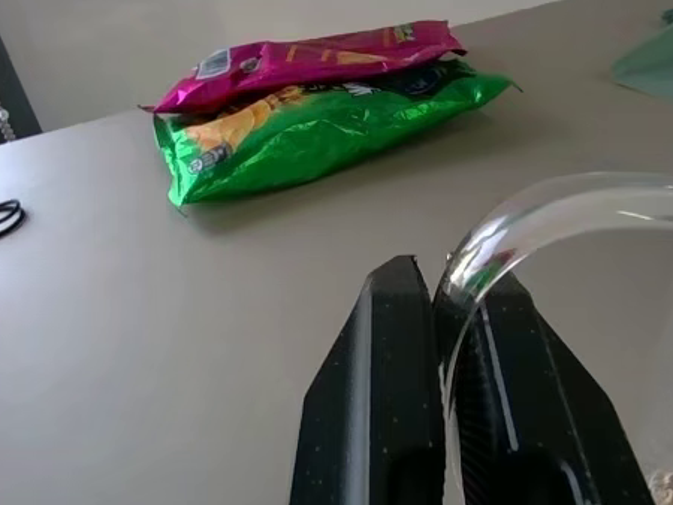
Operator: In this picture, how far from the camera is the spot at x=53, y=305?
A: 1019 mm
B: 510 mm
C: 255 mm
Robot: C
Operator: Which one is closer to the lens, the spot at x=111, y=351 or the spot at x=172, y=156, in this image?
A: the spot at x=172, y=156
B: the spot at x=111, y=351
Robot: B
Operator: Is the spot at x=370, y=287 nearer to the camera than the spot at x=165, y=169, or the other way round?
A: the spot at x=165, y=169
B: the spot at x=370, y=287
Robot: B
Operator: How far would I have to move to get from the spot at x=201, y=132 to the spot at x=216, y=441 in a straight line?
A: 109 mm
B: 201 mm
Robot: B
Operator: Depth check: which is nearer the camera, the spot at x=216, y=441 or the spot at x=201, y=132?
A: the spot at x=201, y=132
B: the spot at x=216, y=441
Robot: B
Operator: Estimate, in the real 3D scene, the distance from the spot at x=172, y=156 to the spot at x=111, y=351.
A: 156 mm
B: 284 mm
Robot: A
